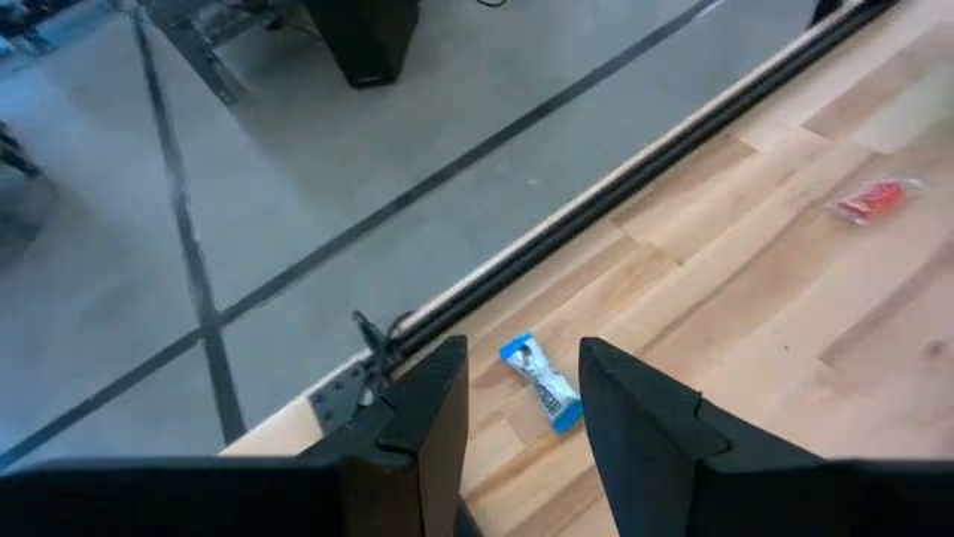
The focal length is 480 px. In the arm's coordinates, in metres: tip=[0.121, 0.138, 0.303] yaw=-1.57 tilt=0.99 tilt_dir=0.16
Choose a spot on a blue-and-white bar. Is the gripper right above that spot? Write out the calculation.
Blue-and-white bar: pixel (540, 382)
Where the gripper would land: below the picture
Offset right in the picture ~ -0.031 m
Offset up in the picture ~ 0.118 m
Picture right, in the arm's axes = (cos(yaw), sin(yaw)) = (cos(-1.57), sin(-1.57)) = (0.001, -1.000)
Picture up, in the arm's axes = (-sin(yaw), cos(yaw)) = (1.000, 0.001)
Move = offset right * picture right + offset up * picture up = -0.031 * (0.001, -1.000) + 0.118 * (1.000, 0.001) = (0.118, 0.031) m
New position = tip + move = (0.121, 0.138) + (0.118, 0.031) = (0.239, 0.169) m
Length of the move = sqrt(0.118**2 + 0.031**2) = 0.122 m
Lined up (within 0.02 m)? 0.122 >= 0.02, so no
